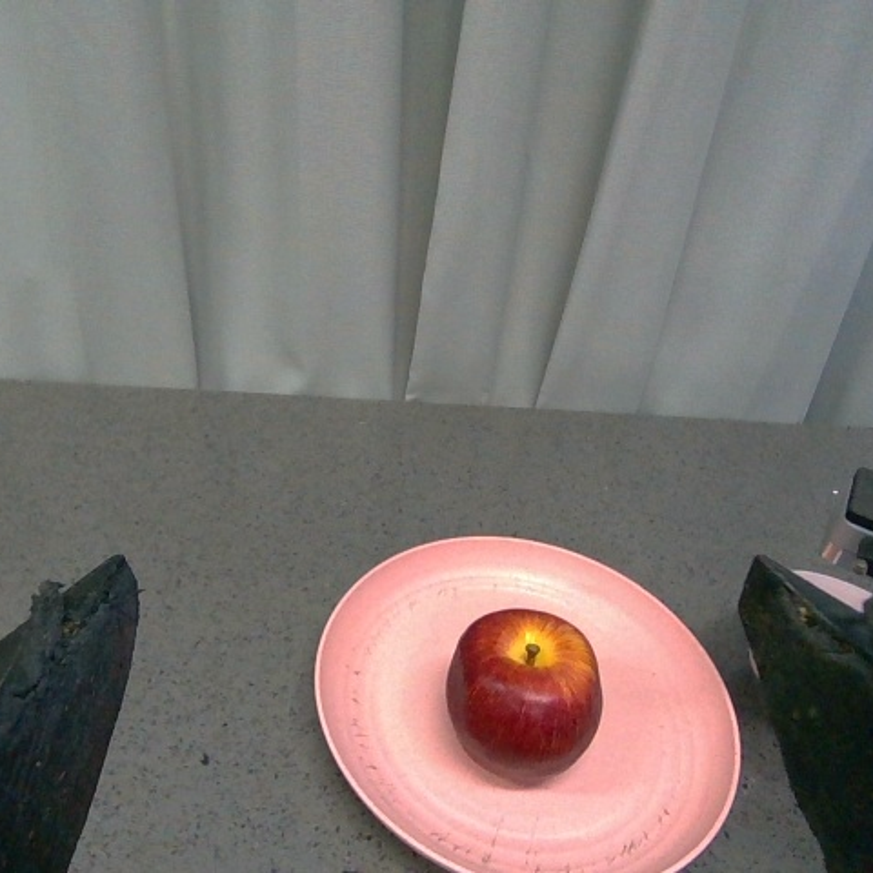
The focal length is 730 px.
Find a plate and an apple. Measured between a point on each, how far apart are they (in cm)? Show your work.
Plate: pixel (642, 801), depth ~ 36.8 cm
Apple: pixel (524, 699), depth ~ 33.4 cm
Gap across the image ~ 9.4 cm
Depth gap = 36.8 - 33.4 = 3.4 cm
Straight-line distance = sqrt(gap across the image**2 + depth gap**2) = sqrt(9.4**2 + 3.4**2) = 10.0 cm
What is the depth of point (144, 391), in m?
0.700
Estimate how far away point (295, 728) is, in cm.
39.8
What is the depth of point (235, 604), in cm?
47.5
